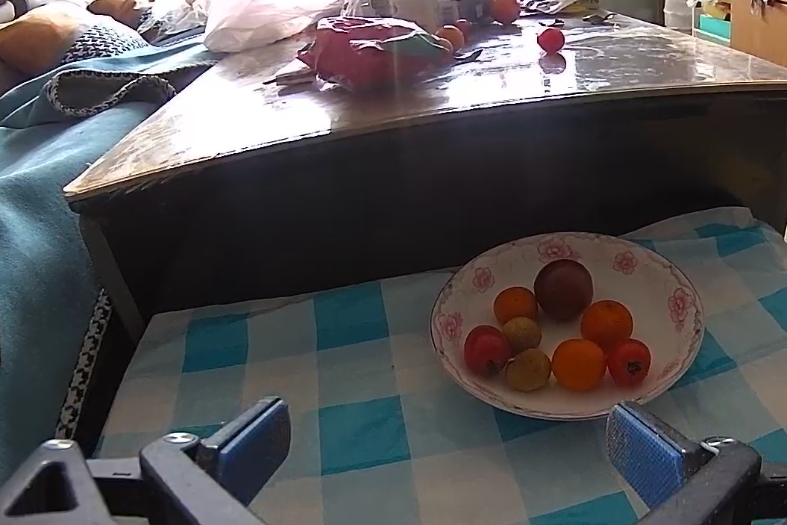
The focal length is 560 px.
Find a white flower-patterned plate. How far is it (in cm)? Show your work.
Location: (635, 275)
Opposite edges: (432, 336), (703, 317)
Span in pixels = √((703 - 432)² + (336 - 317)²) = 272 px
Real span ≈ 17.8 cm
Distance = focal length × real span / span in pixels = 560 × 17.8 / 272 = 36.6 cm
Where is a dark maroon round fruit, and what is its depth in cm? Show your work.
Location: (564, 282)
Opposite edges: (542, 309), (585, 267)
Span in pixels = √((585 - 542)² + (309 - 267)²) = 60 px
Real span ≈ 4.1 cm
Distance = focal length × real span / span in pixels = 560 × 4.1 / 60 = 38.3 cm
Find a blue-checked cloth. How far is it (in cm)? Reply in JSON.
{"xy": [398, 464], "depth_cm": 31.6}
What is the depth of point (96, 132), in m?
0.522
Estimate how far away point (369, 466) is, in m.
0.317
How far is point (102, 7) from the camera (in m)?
1.369
